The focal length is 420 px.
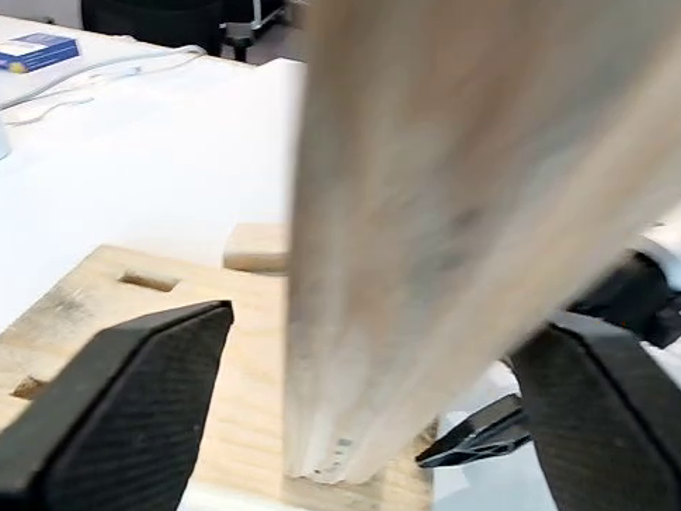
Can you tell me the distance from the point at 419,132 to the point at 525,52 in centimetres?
1.3

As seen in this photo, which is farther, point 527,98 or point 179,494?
point 179,494

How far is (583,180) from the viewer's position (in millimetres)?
53

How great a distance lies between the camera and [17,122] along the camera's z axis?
0.489 meters

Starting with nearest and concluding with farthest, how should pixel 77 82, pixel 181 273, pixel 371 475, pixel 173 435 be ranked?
pixel 173 435
pixel 371 475
pixel 181 273
pixel 77 82

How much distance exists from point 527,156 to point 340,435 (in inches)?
3.91

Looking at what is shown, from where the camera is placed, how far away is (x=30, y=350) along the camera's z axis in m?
0.229

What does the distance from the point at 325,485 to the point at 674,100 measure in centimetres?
17.5

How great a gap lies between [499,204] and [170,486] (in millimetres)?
68

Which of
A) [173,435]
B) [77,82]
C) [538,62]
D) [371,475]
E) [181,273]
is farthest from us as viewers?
[77,82]

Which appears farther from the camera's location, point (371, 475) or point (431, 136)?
point (371, 475)

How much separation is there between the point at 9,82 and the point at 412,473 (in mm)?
675

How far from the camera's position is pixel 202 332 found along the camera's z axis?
3.33 inches

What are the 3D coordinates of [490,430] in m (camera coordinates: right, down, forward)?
(0.066, 0.077, 0.179)

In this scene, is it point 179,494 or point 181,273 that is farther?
point 181,273

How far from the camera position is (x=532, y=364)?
0.077 metres

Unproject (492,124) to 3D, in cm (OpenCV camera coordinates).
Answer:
(1.8, -1.5, 5.0)

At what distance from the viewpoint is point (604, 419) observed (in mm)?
57

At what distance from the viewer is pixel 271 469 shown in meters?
0.178

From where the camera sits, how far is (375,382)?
0.304ft

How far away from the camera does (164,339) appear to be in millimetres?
72

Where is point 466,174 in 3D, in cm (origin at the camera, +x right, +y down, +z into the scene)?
(1.5, -1.0, 5.0)

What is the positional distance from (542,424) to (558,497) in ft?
0.039
